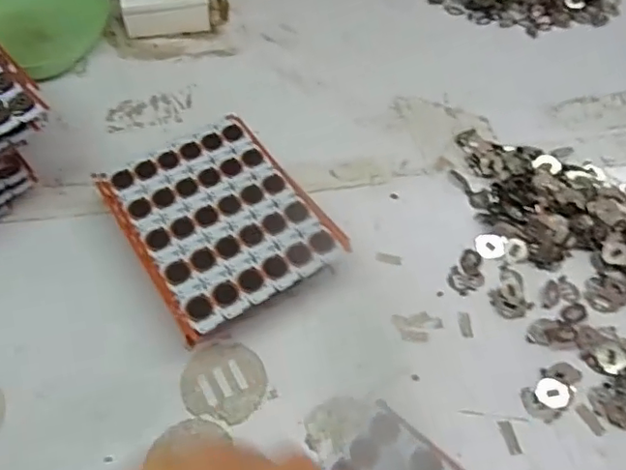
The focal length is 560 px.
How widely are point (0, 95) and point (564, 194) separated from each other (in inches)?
17.10

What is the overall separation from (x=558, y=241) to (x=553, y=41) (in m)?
0.274

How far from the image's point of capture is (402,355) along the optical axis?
1.251 ft

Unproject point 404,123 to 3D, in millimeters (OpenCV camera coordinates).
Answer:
(83, -103, 509)

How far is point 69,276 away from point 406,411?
25.6cm

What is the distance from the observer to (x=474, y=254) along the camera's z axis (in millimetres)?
428

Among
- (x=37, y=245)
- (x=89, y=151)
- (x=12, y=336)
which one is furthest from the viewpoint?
(x=89, y=151)

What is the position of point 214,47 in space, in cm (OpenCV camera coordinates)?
(-10.3, -19.4, 55.8)

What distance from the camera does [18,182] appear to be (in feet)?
1.346

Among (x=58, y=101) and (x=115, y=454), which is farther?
(x=58, y=101)

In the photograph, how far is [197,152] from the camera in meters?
0.414

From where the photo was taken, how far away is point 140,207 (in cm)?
38.2

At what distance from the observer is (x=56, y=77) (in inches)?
20.46

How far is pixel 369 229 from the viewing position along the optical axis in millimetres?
439

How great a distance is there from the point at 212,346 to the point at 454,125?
29.7cm

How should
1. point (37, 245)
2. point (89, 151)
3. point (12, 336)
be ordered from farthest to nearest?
point (89, 151) → point (37, 245) → point (12, 336)

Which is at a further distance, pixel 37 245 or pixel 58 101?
pixel 58 101

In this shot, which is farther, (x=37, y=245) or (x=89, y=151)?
(x=89, y=151)

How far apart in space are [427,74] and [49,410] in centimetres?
43.4

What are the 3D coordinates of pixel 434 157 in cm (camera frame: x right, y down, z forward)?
(10.5, -6.9, 49.0)

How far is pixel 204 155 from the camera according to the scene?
0.414 metres

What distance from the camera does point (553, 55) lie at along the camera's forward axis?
1.910 feet

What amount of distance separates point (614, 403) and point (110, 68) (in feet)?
1.653
